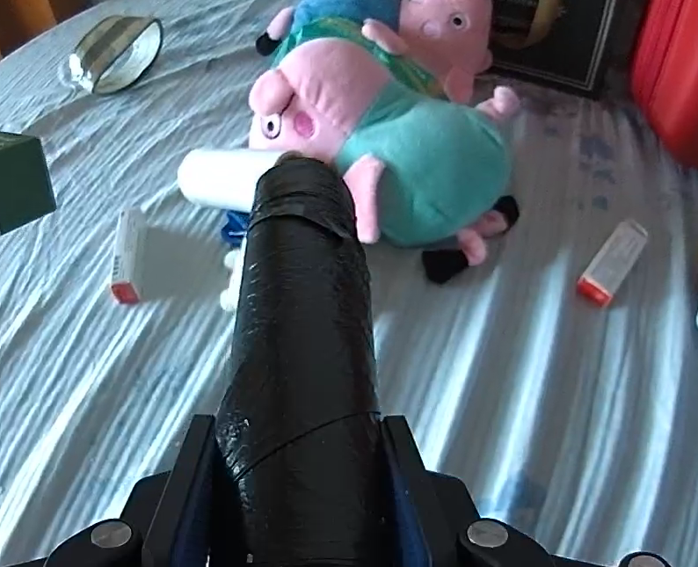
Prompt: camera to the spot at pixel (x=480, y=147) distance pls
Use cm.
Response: Depth: 33.7 centimeters.

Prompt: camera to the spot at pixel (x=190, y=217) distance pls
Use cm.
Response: Depth: 41.2 centimeters.

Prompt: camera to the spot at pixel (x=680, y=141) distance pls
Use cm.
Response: Depth: 40.0 centimeters.

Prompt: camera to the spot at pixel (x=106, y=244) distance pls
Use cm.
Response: Depth: 40.0 centimeters.

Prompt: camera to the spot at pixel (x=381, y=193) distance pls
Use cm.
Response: Depth: 34.2 centimeters.

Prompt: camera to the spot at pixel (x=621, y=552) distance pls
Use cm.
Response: Depth: 26.2 centimeters.

